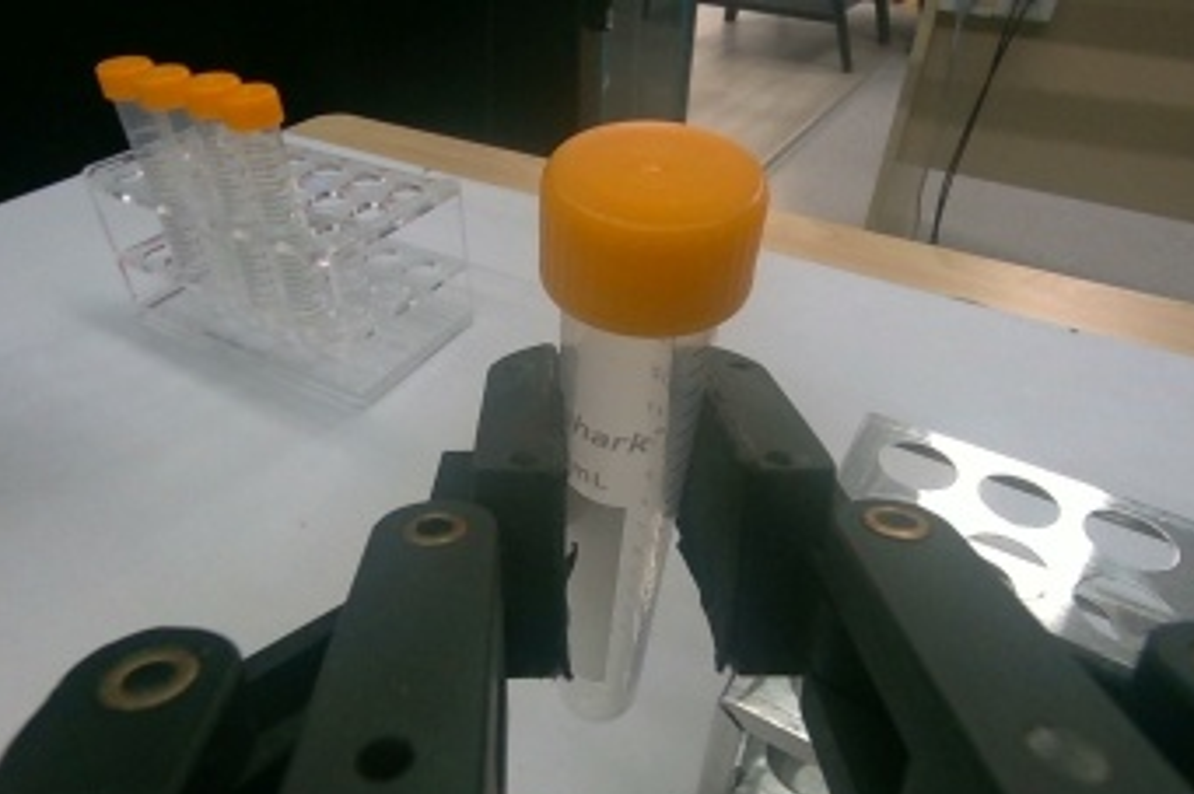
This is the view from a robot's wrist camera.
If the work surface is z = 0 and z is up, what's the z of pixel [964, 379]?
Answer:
0.0in.
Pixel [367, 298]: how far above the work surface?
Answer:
1.4in.
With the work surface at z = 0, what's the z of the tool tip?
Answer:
5.0in.
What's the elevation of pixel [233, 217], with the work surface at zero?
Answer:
2.8in.
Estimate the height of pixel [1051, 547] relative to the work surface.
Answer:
2.9in.
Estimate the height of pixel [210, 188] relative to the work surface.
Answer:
3.2in.
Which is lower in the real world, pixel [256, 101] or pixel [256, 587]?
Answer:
Pixel [256, 587].
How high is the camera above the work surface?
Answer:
8.0in.
